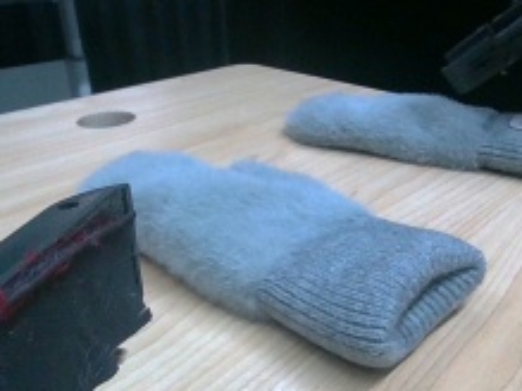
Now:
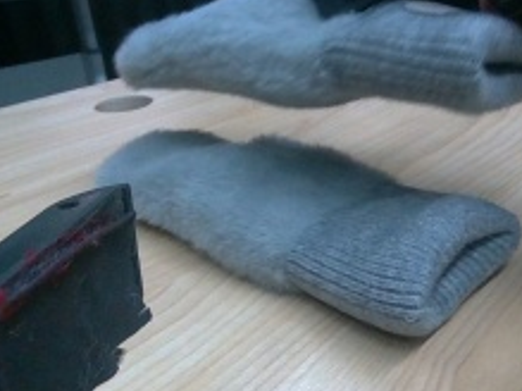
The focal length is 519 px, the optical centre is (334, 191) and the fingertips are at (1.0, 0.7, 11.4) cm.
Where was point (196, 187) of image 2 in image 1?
[174, 212]
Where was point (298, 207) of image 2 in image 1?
[272, 237]
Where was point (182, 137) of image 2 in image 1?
[162, 159]
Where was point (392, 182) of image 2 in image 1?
[365, 213]
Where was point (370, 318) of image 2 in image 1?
[336, 349]
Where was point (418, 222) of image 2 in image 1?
[386, 257]
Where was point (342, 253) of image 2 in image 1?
[311, 285]
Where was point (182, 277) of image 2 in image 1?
[156, 301]
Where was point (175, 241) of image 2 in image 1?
[151, 265]
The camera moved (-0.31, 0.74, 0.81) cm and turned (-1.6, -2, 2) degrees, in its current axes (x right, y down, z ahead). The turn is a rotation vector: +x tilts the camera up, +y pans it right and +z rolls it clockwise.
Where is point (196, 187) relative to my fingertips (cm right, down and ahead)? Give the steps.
In image 1: (174, 212)
Lens distortion: small
Corrected for the turn = (174, 212) rotated by (1.6, 2, -2) degrees = (194, 203)
Disparity in y = 203 - 187 = 16 px
Pixels from centre = 203 - 191 = 12 px
Depth = (focal length * move down - pixels from centre * move ahead) / disparity = (519 * 0.74 - 12 * 0.81) / 16 = (384.06 - 9.72) / 16 = 374.34 / 16 = 23.4 cm
Right of the camera = (x - centre x) * depth / focal length = (196 - 334) * 23.4 / 519 = -6.2 cm
Down from the camera = (y - centre y) * depth / focal length = (187 - 191) * 23.4 / 519 = -0.2 cm
From the fingertips = (right, down, depth) - fingertips = (-6.2, -0.2, 23.4) - (1.0, 0.7, 11.4) = (-7.2, -0.9, 12.0) cm
Between the fingers? no
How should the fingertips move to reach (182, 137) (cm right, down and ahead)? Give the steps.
In image 1: (162, 159)
Lens distortion: small
Corrected for the turn = (162, 159) rotated by (1.6, 2, -2) degrees = (180, 151)
Disparity in y = 151 - 137 = 14 px
Pixels from centre = 151 - 191 = -40 px
Depth = (focal length * move down - pixels from centre * move ahead) / disparity = (519 * 0.74 - (-40) * 0.81) / 14 = (384.06 - (-32.4)) / 14 = 416.46 / 14 = 29.7 cm
Right of the camera = (x - centre x) * depth / focal length = (182 - 334) * 29.7 / 519 = -8.7 cm
Down from the camera = (y - centre y) * depth / focal length = (137 - 191) * 29.7 / 519 = -3.1 cm
From the fingertips = (right, down, depth) - fingertips = (-8.7, -3.1, 29.7) - (1.0, 0.7, 11.4) = (-9.7, -3.8, 18.3) cm
Between the fingers? no
